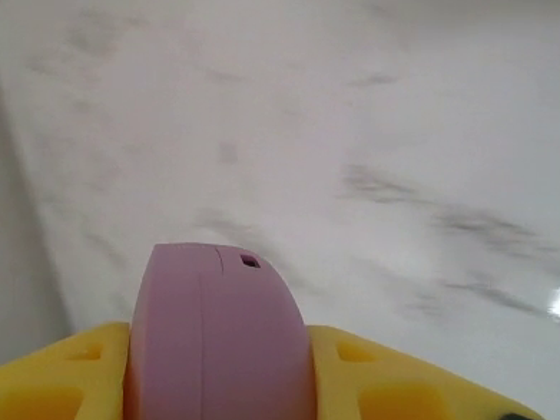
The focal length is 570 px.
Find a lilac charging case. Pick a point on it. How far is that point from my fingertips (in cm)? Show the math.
Where the fingertips would meet: at (217, 354), depth ~ 9.3 cm
Lilac charging case: at (218, 343), depth ~ 7.5 cm
Ahead = object depth - fingertip depth = 7.5 - 9.3 = -1.8 cm
Right of the fingertips ~ 0.0 cm
Down from the fingertips ~ -0.8 cm
Total distance = sqrt(ahead**2 + right**2 + down**2) = sqrt((-1.8)**2 + 0.0**2 + (-0.8)**2) = 2.0 cm
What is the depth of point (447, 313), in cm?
18.7
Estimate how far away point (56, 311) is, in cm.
74.6
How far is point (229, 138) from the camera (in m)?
0.27
